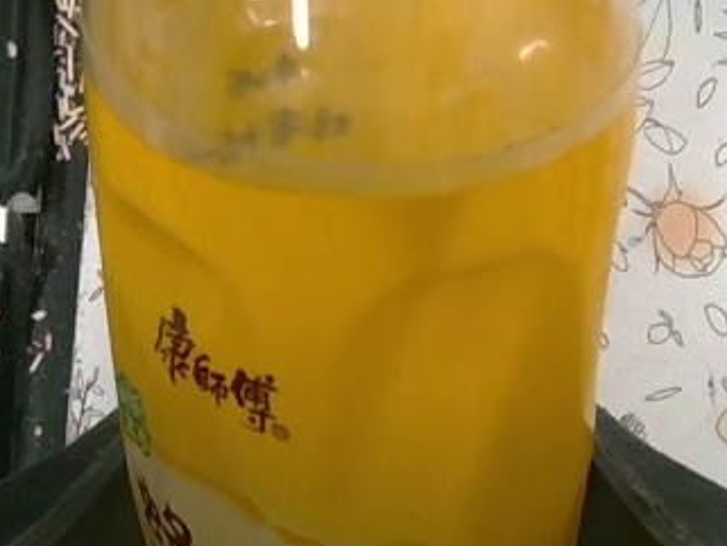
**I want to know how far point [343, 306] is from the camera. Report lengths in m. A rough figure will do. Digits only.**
0.07

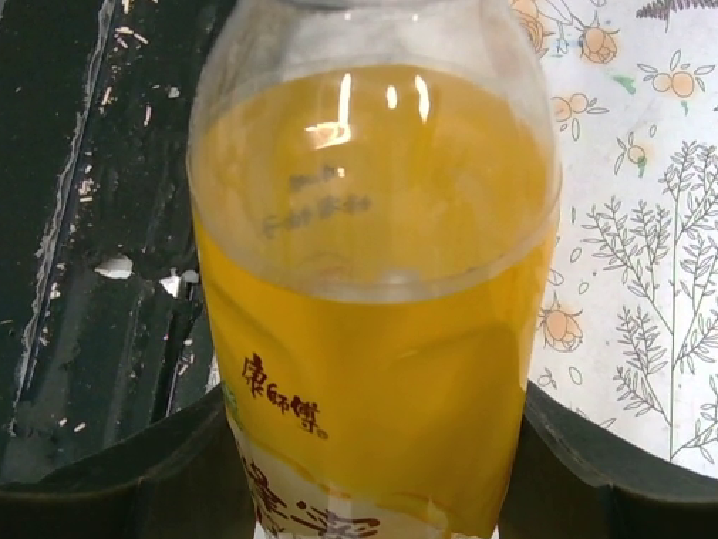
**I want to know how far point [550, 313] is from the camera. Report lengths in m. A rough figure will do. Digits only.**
0.25

